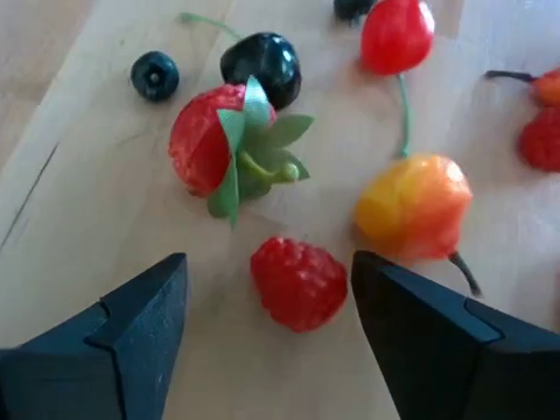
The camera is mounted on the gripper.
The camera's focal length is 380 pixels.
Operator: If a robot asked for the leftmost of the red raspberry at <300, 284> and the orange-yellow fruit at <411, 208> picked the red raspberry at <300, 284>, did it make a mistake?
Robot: no
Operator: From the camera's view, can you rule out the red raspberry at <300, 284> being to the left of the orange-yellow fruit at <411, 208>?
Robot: no
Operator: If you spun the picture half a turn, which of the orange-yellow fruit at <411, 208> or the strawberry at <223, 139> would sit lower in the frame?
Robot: the strawberry
